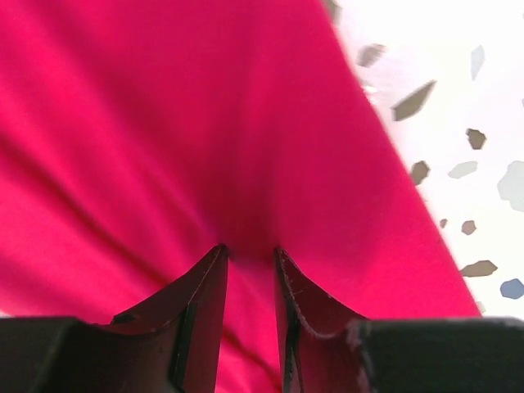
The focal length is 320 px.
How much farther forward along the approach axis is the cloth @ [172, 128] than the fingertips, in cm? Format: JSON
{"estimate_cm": 2.4}
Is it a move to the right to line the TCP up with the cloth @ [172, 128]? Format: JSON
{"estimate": false}
